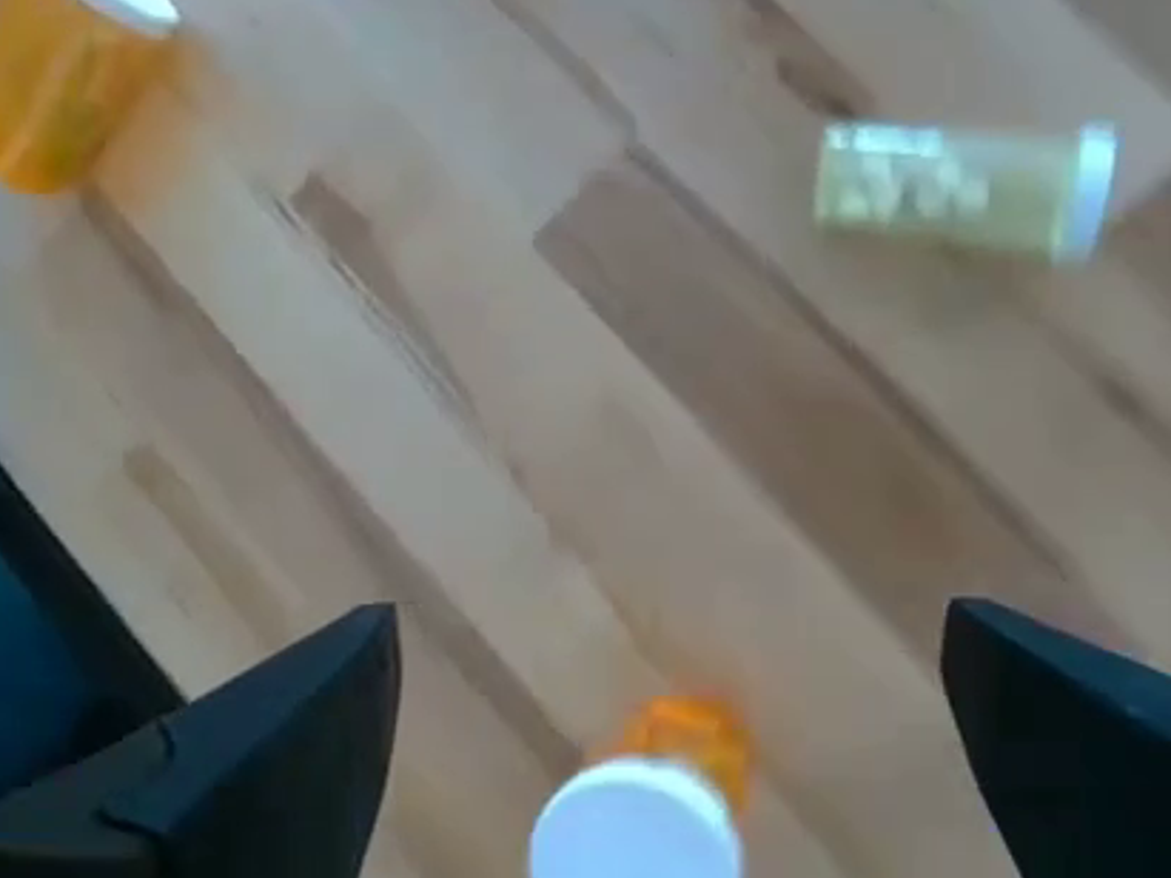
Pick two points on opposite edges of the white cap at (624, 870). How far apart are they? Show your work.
Real span: about 4.5 cm
Endpoints: (531, 870), (742, 870)
Apparent span = 742 - 531 = 211 px
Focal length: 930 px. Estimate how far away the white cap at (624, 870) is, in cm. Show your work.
Distance = focal length * real span / apparent span = 930 * 4.5 / 211 = 19.8 cm
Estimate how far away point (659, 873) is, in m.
0.191
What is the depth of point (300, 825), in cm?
7.8
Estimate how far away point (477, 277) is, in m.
0.259
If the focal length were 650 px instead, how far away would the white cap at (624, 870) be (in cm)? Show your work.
Distance = focal length * real span / apparent span = 650 * 4.5 / 211 = 13.9 cm
